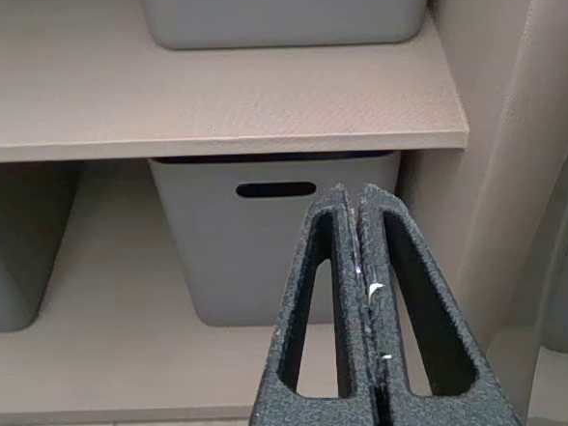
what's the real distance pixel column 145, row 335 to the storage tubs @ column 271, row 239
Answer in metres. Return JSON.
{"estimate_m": 0.250}
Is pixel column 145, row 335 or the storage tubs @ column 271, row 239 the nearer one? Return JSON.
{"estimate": "storage tubs @ column 271, row 239"}
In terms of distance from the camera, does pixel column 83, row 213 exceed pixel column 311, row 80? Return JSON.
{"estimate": true}
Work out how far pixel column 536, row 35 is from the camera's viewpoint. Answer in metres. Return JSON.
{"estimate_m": 0.338}
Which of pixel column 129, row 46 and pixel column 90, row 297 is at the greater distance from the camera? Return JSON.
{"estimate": "pixel column 90, row 297"}
